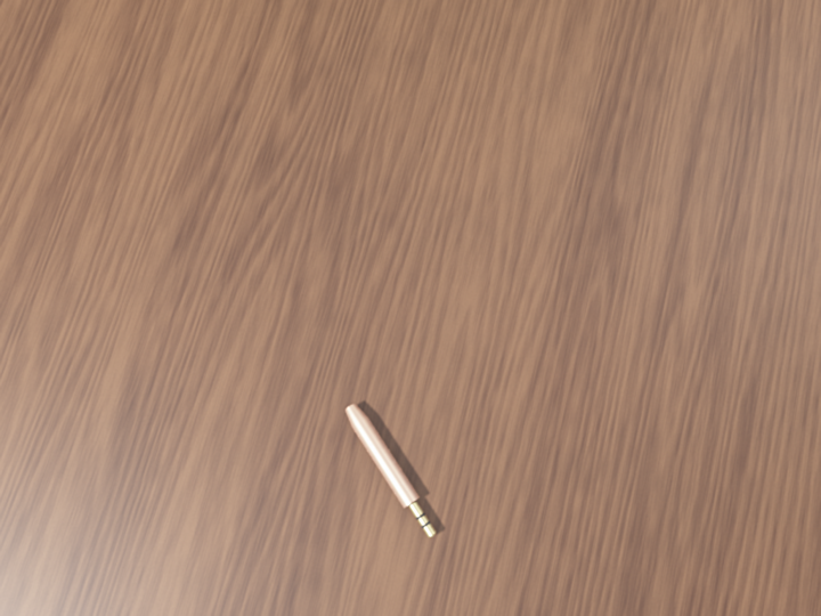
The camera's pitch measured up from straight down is 14 deg.
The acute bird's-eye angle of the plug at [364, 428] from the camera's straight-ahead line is 31 deg.
